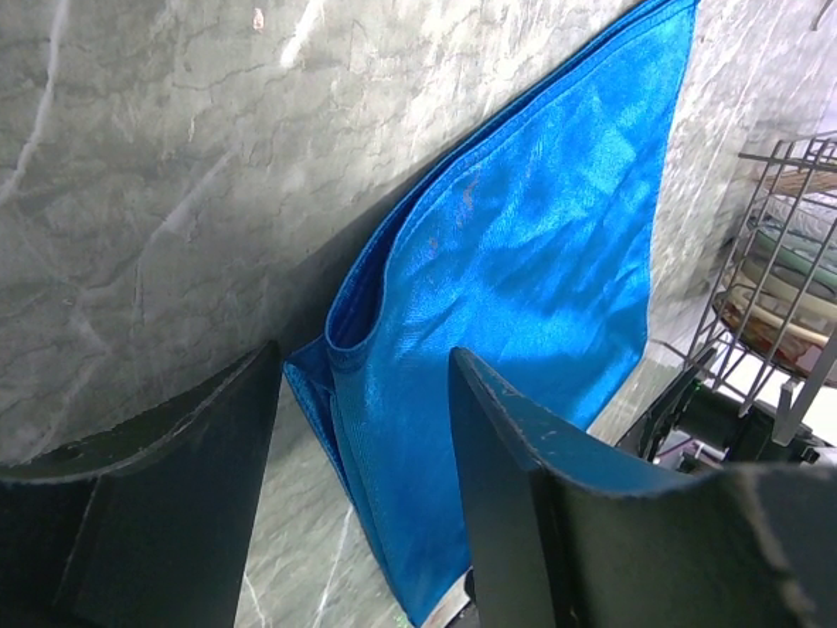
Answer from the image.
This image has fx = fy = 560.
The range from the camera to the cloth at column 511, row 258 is twenty-two centimetres.
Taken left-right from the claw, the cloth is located six centimetres to the right.
